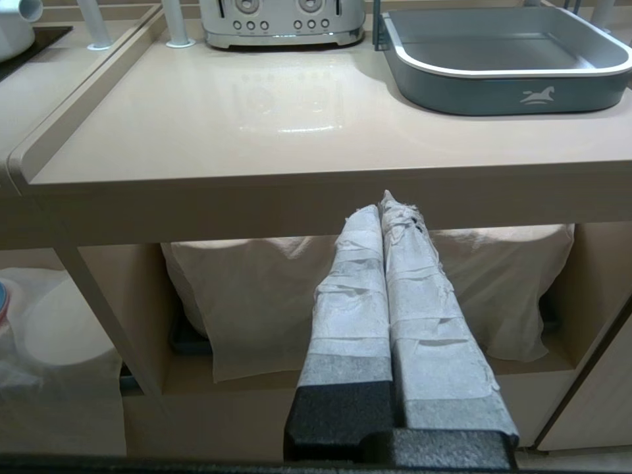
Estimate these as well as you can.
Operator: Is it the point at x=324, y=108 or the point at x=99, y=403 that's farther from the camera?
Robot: the point at x=99, y=403
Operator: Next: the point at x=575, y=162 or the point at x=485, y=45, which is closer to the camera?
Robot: the point at x=575, y=162
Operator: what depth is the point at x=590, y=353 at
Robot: 28.9 inches
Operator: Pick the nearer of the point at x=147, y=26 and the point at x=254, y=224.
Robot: the point at x=254, y=224
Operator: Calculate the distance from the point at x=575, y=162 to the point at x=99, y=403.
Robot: 34.3 inches
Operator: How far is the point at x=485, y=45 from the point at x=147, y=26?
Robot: 25.2 inches
